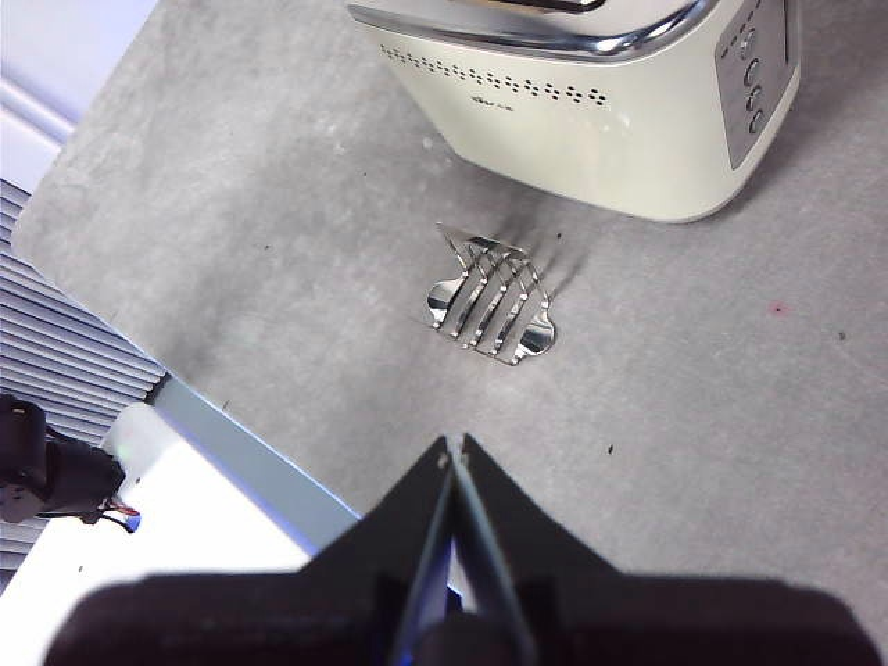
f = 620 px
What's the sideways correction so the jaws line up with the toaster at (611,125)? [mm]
Roughly 83 mm to the right.
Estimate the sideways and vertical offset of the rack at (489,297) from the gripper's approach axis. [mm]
Go 26 mm to the right and 77 mm down.
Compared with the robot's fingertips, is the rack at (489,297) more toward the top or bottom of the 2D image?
The rack at (489,297) is closer to the top edge than the robot's fingertips.
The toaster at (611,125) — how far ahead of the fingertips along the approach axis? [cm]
I'd say 24.7 cm.
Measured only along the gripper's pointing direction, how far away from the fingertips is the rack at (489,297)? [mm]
350 mm in the pointing direction.
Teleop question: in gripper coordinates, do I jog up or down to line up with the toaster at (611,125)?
Move the gripper up.
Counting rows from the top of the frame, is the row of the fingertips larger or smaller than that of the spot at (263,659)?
The row number is smaller for the fingertips.
